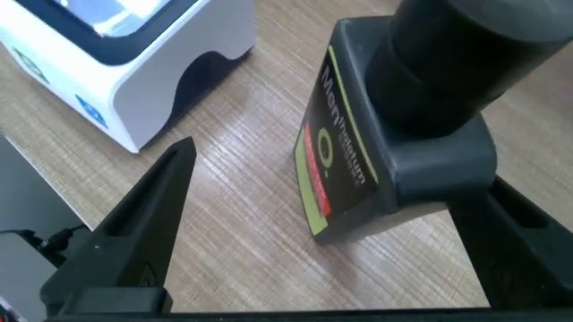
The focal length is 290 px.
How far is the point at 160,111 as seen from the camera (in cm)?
17.1

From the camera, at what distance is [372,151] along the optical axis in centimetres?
8.4

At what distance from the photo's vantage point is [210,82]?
0.645 ft

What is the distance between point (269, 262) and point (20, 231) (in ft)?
3.12

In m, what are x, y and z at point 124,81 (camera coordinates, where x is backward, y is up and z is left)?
(-0.140, 0.037, 0.078)

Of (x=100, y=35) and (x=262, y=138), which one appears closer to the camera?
(x=100, y=35)

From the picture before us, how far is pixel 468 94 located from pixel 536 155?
222mm

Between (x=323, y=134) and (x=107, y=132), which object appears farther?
(x=107, y=132)

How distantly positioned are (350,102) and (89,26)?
5.45 inches

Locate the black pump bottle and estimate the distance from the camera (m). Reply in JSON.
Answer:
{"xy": [345, 170], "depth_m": 0.104}

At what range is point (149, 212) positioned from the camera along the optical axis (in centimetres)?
8.4

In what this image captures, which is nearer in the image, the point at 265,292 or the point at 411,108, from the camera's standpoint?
the point at 411,108

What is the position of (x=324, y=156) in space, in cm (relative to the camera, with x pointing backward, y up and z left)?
(-12.1, 0.1, -1.6)

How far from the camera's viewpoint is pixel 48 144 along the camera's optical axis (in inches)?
7.04

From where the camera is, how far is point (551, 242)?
0.239ft

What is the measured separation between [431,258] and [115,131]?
0.21 meters

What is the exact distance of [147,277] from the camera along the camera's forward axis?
0.257 feet

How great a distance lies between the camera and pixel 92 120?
0.571 ft
